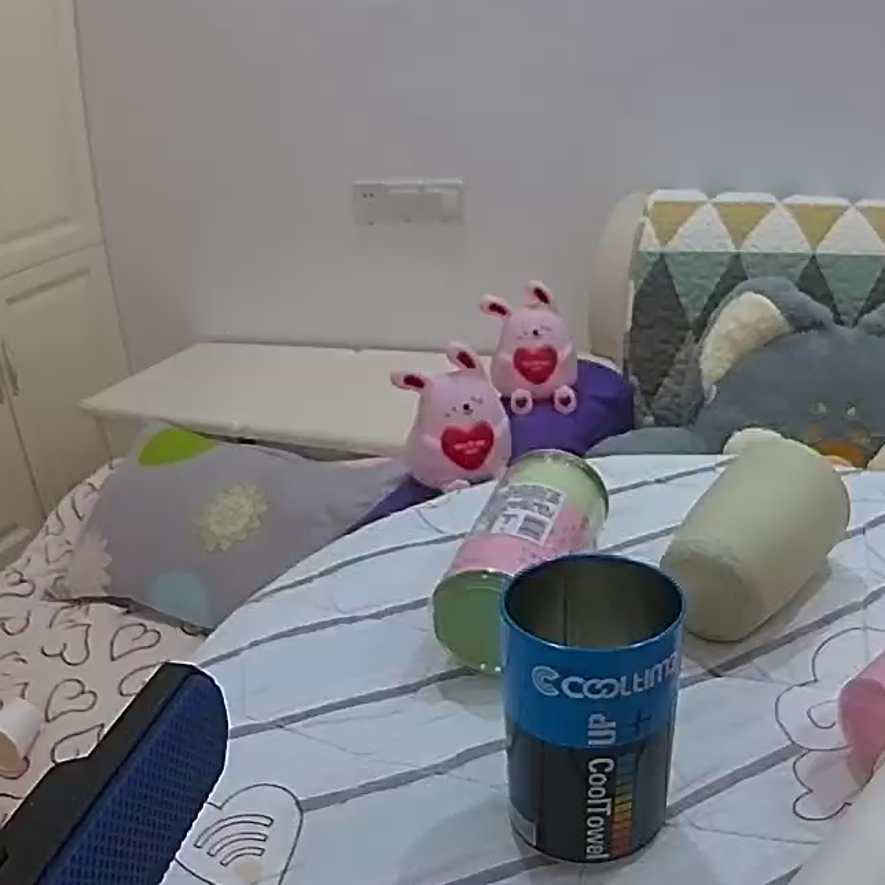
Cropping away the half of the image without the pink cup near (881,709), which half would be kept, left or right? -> right
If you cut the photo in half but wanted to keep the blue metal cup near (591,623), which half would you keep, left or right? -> right
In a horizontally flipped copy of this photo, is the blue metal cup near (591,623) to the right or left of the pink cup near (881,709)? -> right
